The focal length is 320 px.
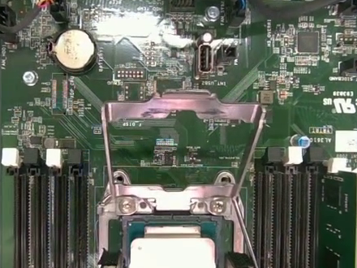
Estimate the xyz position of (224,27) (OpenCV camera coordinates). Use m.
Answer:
(0.024, -0.057, 0.173)

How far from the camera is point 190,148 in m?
0.17

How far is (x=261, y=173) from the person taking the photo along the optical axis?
17.2cm

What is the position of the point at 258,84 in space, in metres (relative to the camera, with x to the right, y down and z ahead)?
(0.042, -0.026, 0.175)

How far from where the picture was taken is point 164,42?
0.17m

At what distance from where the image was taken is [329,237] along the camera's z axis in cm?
16.2

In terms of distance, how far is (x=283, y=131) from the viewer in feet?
0.58

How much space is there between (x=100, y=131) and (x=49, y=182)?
0.121ft

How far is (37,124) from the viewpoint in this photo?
163 millimetres

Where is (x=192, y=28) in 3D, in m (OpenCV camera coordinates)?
(0.007, -0.055, 0.172)

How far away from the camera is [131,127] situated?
0.550 feet

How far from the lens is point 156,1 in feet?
0.56

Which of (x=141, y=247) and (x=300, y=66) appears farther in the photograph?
(x=300, y=66)

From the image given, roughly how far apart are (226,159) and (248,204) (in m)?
0.03

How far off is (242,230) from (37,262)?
0.354ft

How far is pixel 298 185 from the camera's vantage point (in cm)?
17.2

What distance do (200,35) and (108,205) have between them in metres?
0.10

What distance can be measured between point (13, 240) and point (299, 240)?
15.0 centimetres

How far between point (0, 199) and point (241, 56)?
14.6 cm
